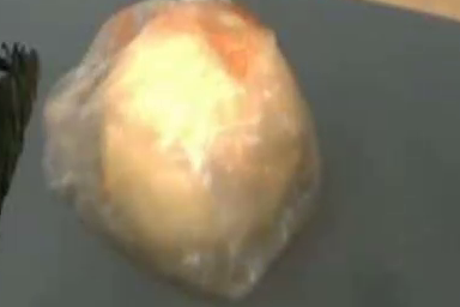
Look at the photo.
(1) What's the camera's distance to the bun? I need it in centimeters. Reply in plain English.
Solution: Looks like 17.7cm.
(2) will need to grip the bun, how wide is it
I need it in centimeters. Reply in plain English.
Solution: It measures about 9.0cm.
